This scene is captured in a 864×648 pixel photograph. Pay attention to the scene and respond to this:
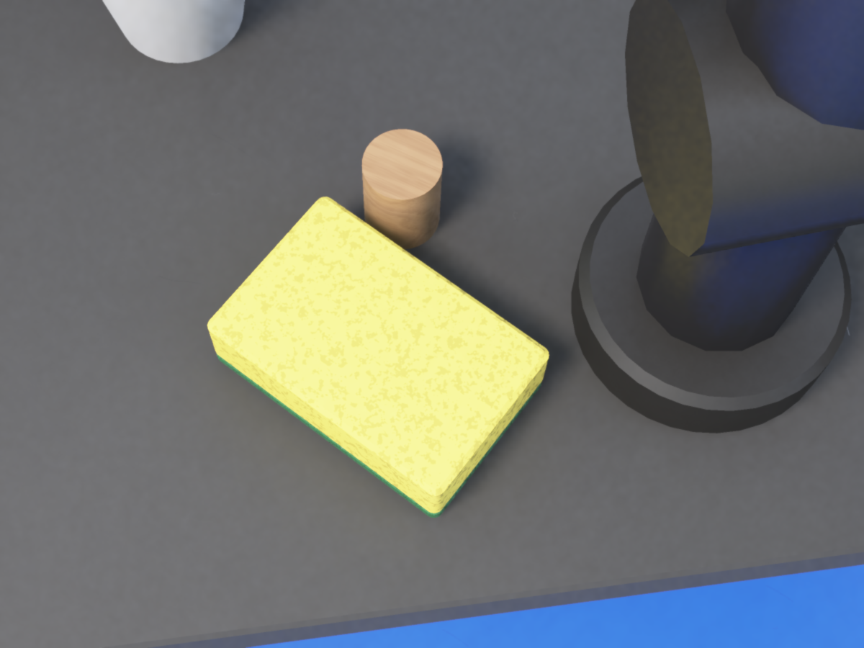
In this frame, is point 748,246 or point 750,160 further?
point 748,246

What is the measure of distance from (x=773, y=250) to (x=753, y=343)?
0.088 meters

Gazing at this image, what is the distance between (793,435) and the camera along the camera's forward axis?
0.574 meters

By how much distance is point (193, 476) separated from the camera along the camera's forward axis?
562 millimetres

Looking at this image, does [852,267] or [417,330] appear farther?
[852,267]

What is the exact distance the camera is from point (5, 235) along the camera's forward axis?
0.601 meters

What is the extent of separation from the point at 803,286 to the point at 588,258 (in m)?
0.091

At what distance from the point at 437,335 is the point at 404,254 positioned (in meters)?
0.037

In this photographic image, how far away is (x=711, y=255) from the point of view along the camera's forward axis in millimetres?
484

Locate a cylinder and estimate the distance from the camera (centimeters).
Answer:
(402,186), 56.4 centimeters

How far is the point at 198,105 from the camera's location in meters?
0.628

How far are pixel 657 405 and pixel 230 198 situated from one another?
20.2 cm

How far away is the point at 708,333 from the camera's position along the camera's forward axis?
0.535 m

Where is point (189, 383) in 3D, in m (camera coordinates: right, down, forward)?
(-0.098, 0.024, 0.577)

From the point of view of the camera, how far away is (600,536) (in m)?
0.556

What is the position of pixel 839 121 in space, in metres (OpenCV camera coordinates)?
(0.114, -0.057, 0.398)

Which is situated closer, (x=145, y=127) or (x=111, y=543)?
(x=111, y=543)

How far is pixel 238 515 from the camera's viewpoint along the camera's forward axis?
55.6cm
